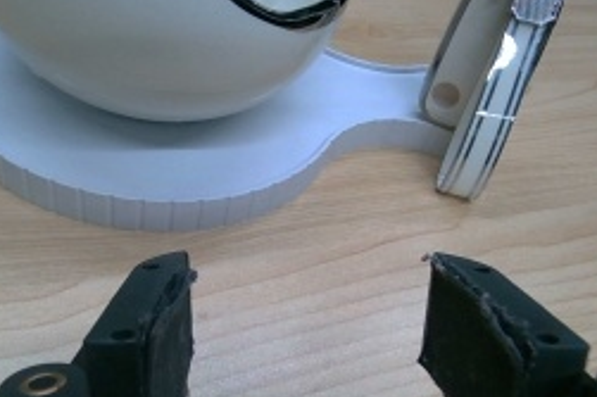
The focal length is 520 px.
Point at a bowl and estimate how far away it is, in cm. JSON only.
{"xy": [148, 39], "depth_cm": 14.5}
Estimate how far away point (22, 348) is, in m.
0.150
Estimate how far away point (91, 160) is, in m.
0.183
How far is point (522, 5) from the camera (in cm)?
19.1
